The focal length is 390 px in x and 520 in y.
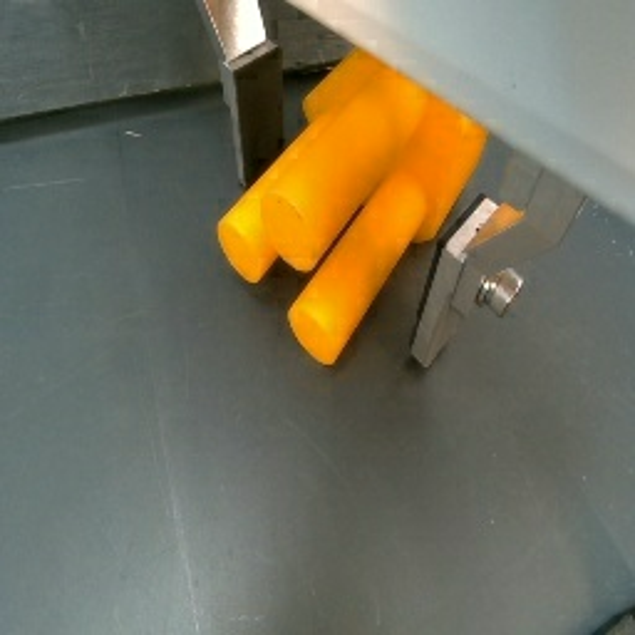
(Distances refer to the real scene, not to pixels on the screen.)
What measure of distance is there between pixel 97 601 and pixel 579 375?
157 mm

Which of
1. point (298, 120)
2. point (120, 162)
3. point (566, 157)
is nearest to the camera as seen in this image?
point (566, 157)

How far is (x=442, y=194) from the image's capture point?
0.137 meters

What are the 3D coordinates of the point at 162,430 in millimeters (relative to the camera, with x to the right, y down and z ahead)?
(-44, 25, 116)

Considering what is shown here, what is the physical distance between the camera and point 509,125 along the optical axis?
2.53 inches

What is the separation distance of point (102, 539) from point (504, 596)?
0.107 metres

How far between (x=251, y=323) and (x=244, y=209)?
0.031m

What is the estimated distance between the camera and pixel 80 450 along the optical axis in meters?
0.112

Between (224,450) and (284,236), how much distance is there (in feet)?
0.166

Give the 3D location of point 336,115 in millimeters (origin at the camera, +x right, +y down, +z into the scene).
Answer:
(7, -44, 110)

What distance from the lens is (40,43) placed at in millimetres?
166

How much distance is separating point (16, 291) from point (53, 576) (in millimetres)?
78

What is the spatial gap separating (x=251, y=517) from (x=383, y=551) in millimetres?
37

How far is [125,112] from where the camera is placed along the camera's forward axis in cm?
18.3

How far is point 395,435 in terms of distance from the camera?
12.1 cm

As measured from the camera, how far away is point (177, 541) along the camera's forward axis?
10.3 centimetres

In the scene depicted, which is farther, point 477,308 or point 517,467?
point 477,308

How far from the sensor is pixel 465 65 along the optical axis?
6.6 cm

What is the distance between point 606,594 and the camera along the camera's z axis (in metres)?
0.104

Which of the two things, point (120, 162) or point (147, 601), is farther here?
point (120, 162)

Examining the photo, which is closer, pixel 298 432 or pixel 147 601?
pixel 147 601

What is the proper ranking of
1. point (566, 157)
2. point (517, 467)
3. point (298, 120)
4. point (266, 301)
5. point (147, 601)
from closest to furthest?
point (566, 157) < point (147, 601) < point (517, 467) < point (266, 301) < point (298, 120)

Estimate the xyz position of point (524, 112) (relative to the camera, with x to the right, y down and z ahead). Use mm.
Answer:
(35, -25, 62)
